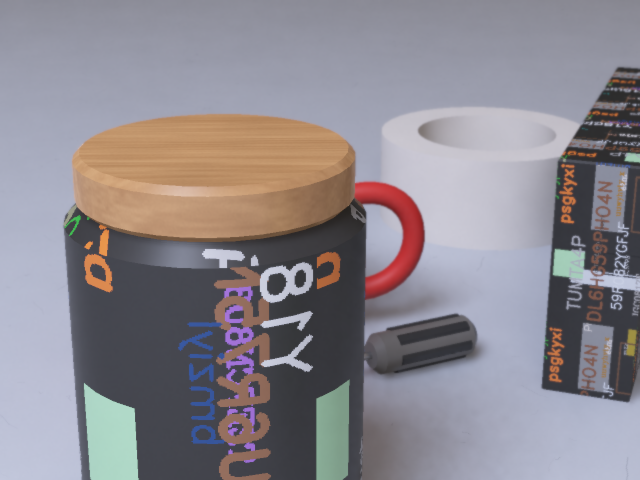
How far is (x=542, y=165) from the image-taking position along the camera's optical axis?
631mm

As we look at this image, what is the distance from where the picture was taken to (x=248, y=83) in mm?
1010

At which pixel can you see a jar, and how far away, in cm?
(217,301), 31.6 cm

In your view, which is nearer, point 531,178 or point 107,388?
point 107,388

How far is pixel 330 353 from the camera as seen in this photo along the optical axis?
337 millimetres

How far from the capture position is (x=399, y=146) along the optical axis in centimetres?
65.3

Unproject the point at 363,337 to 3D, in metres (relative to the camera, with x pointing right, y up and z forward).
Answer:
(0.013, -0.028, 0.358)

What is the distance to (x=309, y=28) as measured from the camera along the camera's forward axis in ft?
4.089

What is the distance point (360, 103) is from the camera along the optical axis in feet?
3.103

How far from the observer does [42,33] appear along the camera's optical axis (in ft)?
3.988

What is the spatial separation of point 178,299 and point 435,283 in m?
0.298

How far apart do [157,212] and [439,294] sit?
29.2cm

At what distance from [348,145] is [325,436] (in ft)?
0.268

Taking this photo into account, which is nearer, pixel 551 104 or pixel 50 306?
pixel 50 306

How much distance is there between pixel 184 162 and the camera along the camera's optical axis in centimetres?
33.1

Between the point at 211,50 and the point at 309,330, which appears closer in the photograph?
the point at 309,330

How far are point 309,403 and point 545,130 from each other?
39.6 cm

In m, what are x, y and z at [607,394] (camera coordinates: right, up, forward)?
(0.113, -0.061, 0.483)
